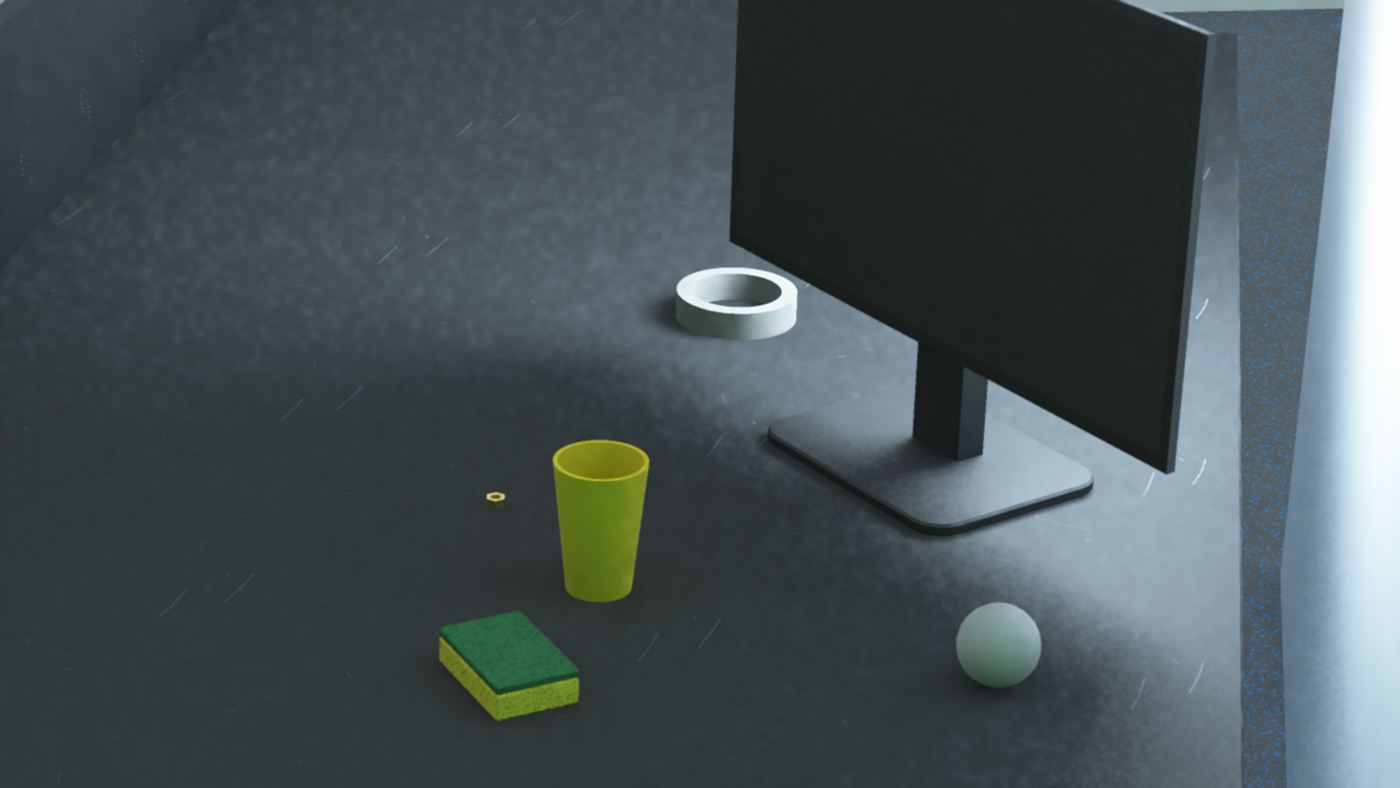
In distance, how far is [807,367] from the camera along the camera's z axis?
2.783 m

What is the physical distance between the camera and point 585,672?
230.2 centimetres

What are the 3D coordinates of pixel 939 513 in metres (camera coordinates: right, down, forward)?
(0.176, 0.088, 2.520)

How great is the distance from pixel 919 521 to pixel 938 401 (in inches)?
5.22

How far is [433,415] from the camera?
2675 mm

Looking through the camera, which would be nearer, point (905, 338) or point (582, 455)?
point (582, 455)

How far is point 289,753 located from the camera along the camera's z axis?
7.189 feet

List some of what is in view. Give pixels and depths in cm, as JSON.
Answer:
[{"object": "cup", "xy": [599, 516], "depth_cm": 236.1}, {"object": "nut", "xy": [495, 500], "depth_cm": 252.4}]

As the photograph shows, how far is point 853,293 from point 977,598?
1.078ft

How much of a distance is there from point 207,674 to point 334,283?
0.693 meters

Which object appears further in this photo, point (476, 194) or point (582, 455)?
point (476, 194)

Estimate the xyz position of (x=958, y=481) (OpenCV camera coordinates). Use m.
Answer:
(0.194, 0.066, 2.571)

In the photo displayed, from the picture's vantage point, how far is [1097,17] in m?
2.346

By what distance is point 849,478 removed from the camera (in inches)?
101.17

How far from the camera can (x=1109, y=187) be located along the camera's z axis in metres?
2.374

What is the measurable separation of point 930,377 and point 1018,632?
14.90 inches

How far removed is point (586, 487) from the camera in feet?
7.712

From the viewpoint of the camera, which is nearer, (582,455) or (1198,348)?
(582,455)
